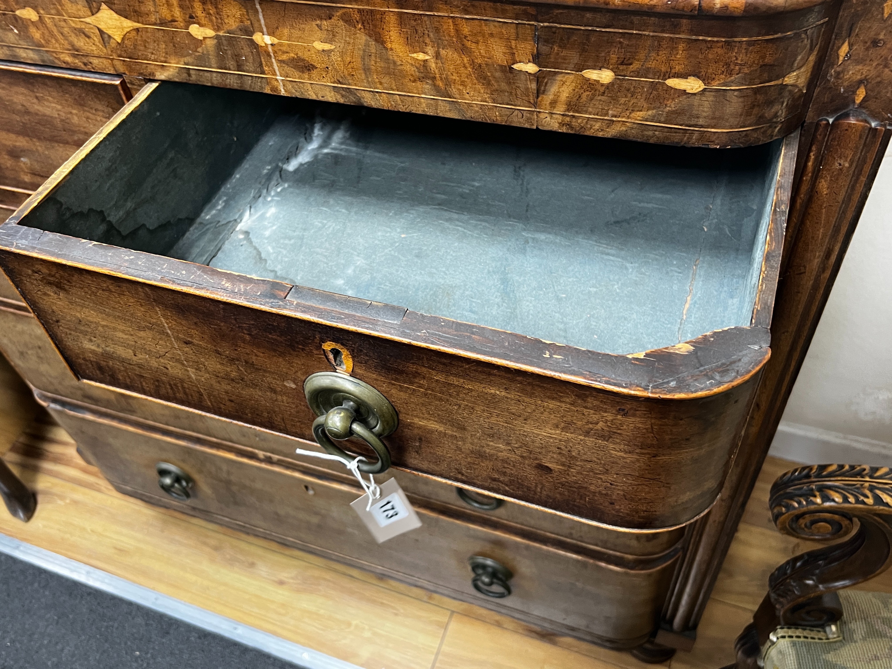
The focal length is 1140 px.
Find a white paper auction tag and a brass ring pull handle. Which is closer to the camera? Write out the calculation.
White paper auction tag: pixel (387, 512), depth ≈ 79.0 cm
Brass ring pull handle: pixel (350, 416), depth ≈ 63.4 cm
Compare the depths: 63.4 < 79.0
Answer: brass ring pull handle
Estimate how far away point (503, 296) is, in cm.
72.1
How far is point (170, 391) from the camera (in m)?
0.702
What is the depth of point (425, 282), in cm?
73.3
